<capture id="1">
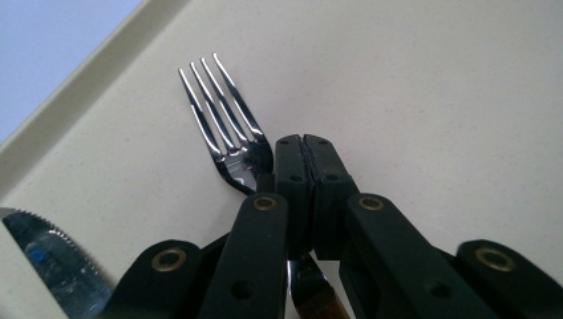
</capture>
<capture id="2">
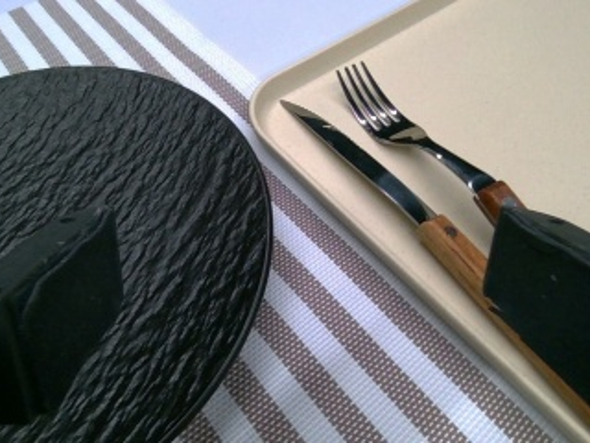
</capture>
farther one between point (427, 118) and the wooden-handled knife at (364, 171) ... point (427, 118)
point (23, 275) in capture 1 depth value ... 112 millimeters
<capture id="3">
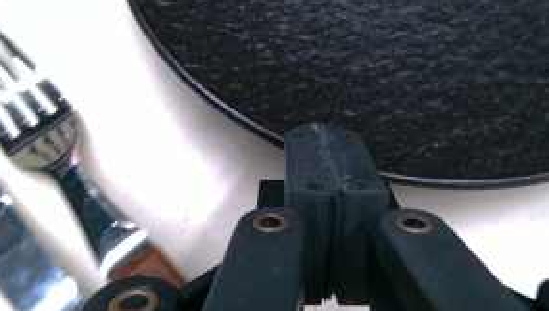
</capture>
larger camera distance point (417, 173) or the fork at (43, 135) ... the fork at (43, 135)
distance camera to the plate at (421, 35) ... 134 millimeters
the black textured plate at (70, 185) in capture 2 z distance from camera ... 185 millimeters
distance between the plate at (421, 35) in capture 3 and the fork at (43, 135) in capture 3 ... 123 millimeters
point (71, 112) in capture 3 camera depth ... 134 millimeters
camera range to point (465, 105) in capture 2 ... 230 millimeters
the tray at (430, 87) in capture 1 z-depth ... 134 millimeters
